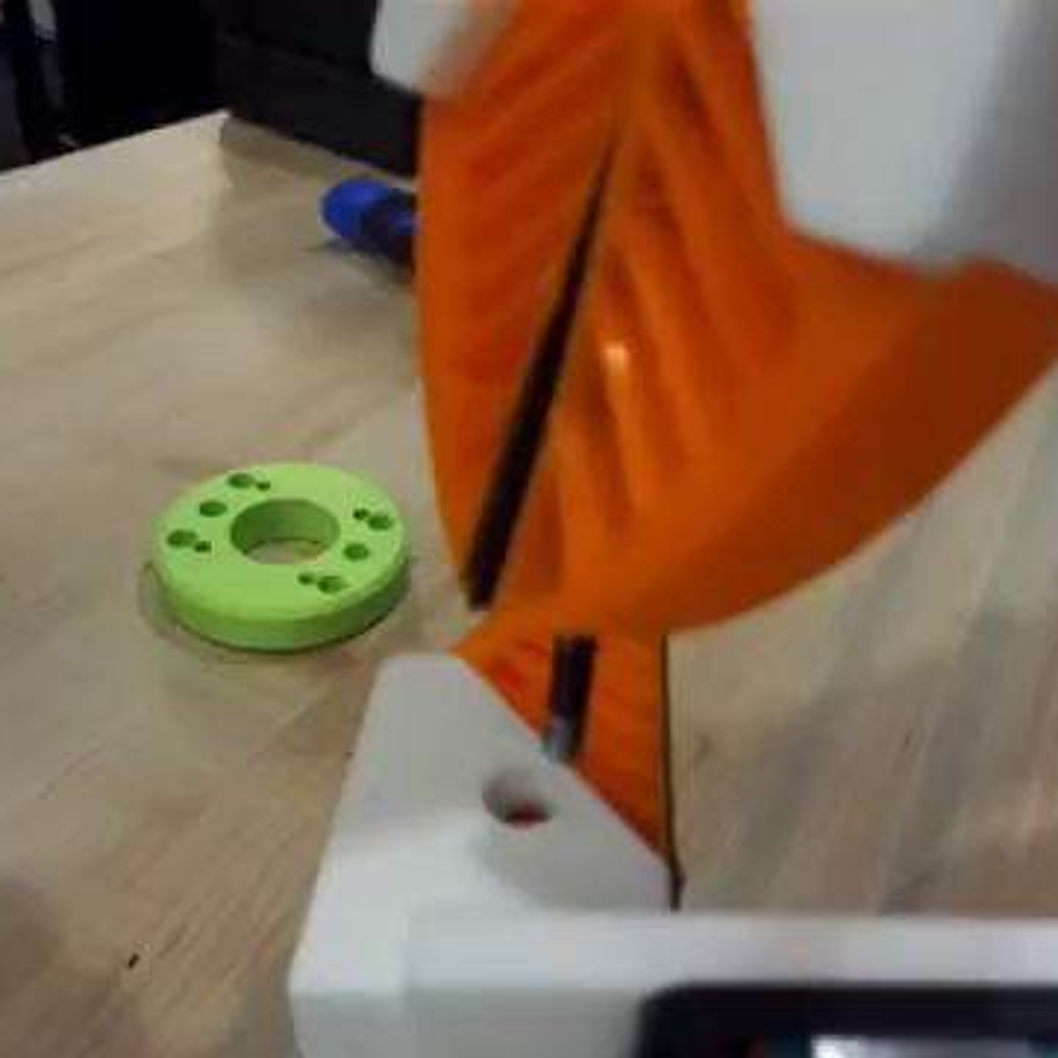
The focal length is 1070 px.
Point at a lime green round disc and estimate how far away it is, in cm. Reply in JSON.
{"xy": [280, 539], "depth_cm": 41.4}
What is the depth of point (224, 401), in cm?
48.5
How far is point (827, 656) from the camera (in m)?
0.42
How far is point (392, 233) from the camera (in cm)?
59.3
